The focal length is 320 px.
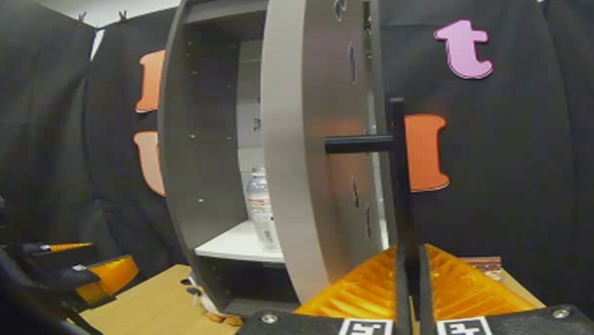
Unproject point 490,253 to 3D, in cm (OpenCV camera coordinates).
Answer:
(56.2, 32.6, 80.0)

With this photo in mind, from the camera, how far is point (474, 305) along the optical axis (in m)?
0.074

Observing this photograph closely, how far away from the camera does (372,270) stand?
11.1 centimetres

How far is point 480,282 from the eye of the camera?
0.087 metres

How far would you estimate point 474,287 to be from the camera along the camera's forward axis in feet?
0.279

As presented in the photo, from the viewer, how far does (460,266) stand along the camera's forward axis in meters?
0.102

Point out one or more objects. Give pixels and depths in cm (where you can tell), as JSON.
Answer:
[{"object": "bottle", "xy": [260, 208], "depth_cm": 39.0}, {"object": "door", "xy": [308, 111]}, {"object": "book", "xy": [487, 263]}]

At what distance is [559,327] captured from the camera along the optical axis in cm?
4.6

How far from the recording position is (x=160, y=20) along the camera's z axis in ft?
3.120

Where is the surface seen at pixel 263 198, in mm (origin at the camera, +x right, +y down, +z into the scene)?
(-44, 44, 390)

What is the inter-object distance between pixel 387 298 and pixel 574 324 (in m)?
0.058

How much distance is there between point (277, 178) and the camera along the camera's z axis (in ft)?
0.332
